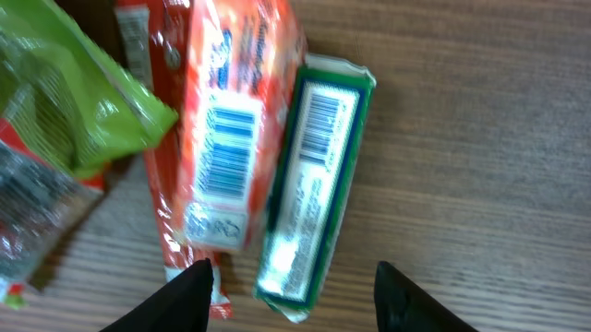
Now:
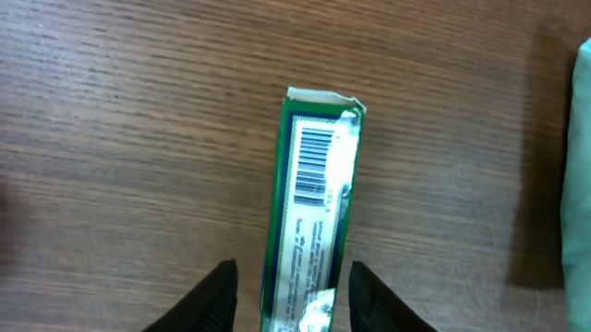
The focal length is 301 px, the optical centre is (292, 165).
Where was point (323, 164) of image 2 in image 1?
moved
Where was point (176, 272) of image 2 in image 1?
[510, 135]
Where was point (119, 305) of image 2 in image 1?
[448, 169]
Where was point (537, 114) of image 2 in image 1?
out of view
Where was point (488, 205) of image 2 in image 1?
out of view
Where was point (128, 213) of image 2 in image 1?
[474, 72]
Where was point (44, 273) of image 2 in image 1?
[384, 136]
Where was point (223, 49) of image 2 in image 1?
out of view
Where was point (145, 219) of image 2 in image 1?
[489, 78]
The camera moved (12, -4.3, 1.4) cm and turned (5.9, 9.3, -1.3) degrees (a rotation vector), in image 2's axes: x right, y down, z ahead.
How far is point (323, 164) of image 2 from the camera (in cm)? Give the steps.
Match in image 1: it moved, so can't triangulate
Estimated depth ~ 8.8 cm
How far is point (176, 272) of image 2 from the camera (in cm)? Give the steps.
Match in image 1: (510, 135)
Lens distortion: small
Without the rotation = (510, 135) rotated by (-5.9, -9.3, 1.3) degrees = (442, 171)
Parallax in x = 442 - 176 = 266 px
Pixels from centre = 442 - 292 = 150 px
Depth = (focal length * move right - pixels from centre * move ahead) / parallax = (301 * 12 - 150 * 1.4) / 266 = (3612 - 210) / 266 = 3402 / 266 = 12.8 cm
